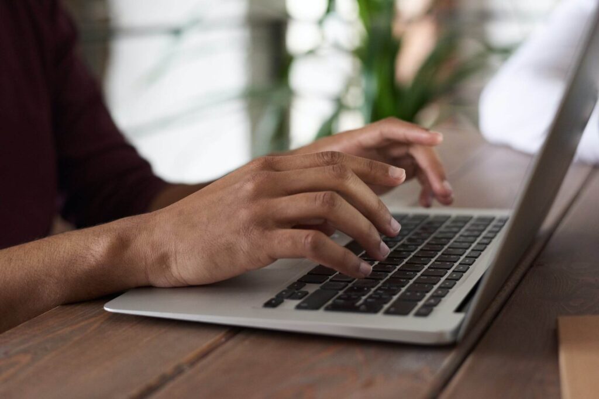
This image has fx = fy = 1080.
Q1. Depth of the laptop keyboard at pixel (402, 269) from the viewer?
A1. 789 mm

